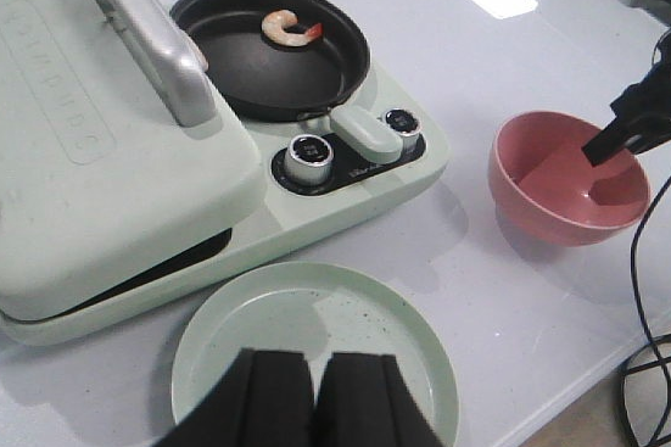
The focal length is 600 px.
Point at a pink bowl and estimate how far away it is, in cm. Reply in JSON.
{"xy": [565, 201], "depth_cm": 53.7}
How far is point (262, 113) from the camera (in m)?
0.450
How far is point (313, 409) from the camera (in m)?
0.098
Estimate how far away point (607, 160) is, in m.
0.492
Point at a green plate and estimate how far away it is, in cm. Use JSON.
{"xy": [313, 309], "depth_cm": 43.2}
